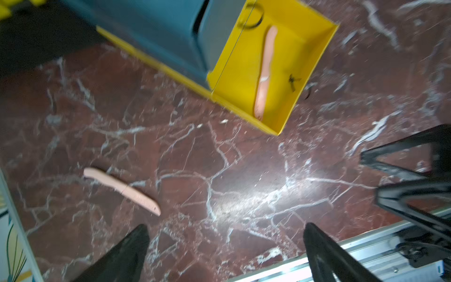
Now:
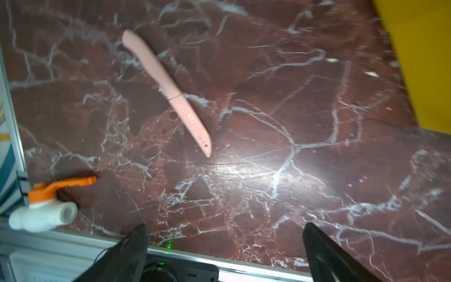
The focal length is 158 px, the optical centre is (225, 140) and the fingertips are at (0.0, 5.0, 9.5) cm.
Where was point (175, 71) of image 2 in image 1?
[120, 175]
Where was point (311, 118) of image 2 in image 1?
[207, 159]
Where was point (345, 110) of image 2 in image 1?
[223, 145]
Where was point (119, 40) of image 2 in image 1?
[83, 174]
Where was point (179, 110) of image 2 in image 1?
[130, 195]
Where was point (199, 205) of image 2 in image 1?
[170, 252]
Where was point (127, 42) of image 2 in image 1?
[87, 174]
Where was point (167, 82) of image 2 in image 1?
[117, 183]
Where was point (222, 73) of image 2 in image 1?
[146, 161]
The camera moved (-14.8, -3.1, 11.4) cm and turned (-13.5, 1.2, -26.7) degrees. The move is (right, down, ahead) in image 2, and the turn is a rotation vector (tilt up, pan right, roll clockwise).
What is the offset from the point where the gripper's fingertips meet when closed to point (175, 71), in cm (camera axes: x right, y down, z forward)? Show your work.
In image 1: (120, 175)
Lens distortion: small
Corrected for the turn = (120, 175) rotated by (13.5, -1.2, 26.7) degrees = (118, 86)
Disparity in x = 118 - 175 = -57 px
Pixels from centre = 118 - 225 = -107 px
Depth = (focal length * move right - pixels from centre * move ahead) / disparity = (158 * (-14.8) - (-107) * 11.4) / (-57) = (-2338.4 - (-1219.8)) / (-57) = -1118.6 / (-57) = 19.6 cm
Right of the camera: about -6.2 cm
Down from the camera: about -8.0 cm
From the fingertips = (right, down, depth) - fingertips = (-6.2, -8.0, 19.6) - (0.0, 5.0, 9.5) = (-6.2, -13.0, 10.1) cm
Between the fingers? no
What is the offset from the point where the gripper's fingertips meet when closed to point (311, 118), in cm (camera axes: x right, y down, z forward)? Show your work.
In image 1: (207, 159)
Lens distortion: small
Corrected for the turn = (207, 159) rotated by (13.5, -1.2, 26.7) degrees = (206, 112)
Disparity in x = 206 - 311 = -105 px
Pixels from centre = 206 - 225 = -19 px
Depth = (focal length * move right - pixels from centre * move ahead) / disparity = (158 * (-14.8) - (-19) * 11.4) / (-105) = (-2338.4 - (-216.6)) / (-105) = -2121.8 / (-105) = 20.2 cm
Right of the camera: about 11.0 cm
Down from the camera: about -2.6 cm
From the fingertips = (right, down, depth) - fingertips = (11.0, -2.6, 20.2) - (0.0, 5.0, 9.5) = (11.0, -7.6, 10.7) cm
Between the fingers? no
